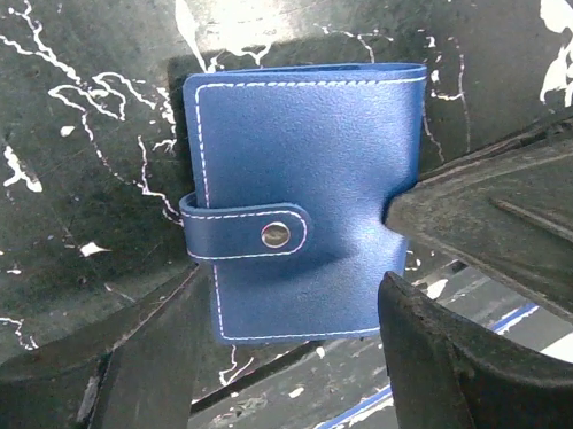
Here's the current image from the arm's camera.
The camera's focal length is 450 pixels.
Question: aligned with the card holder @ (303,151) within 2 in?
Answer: yes

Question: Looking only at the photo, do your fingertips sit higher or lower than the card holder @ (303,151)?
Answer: lower

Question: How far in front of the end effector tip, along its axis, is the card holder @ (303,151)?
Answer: roughly 2.8 cm

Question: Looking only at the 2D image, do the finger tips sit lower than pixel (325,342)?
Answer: no

